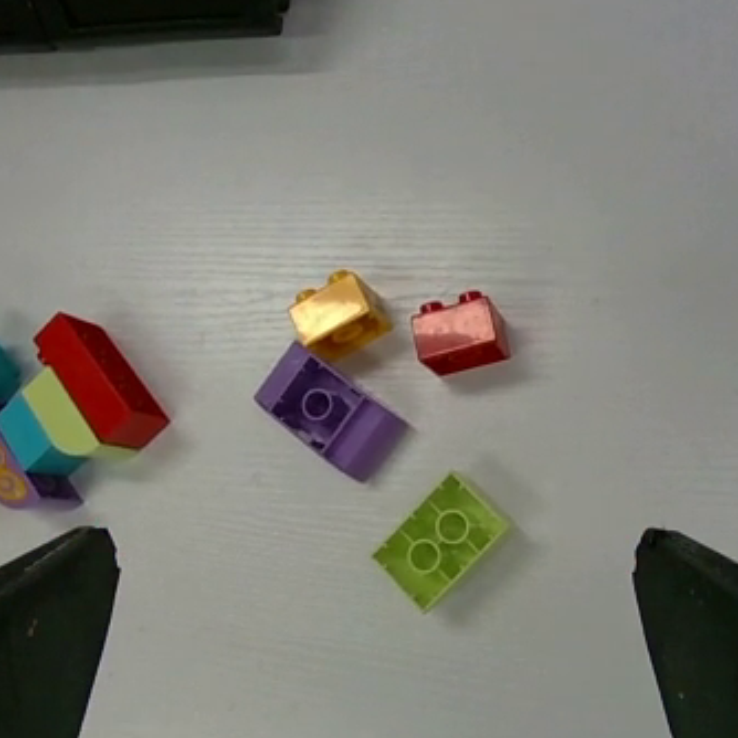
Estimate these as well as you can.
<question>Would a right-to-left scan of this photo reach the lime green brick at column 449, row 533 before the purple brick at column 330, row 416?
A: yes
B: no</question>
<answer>A</answer>
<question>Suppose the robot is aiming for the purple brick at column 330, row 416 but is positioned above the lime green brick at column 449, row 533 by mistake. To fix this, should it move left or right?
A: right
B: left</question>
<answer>B</answer>
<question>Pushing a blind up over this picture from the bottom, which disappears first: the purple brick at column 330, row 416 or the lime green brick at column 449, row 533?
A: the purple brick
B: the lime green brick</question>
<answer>B</answer>
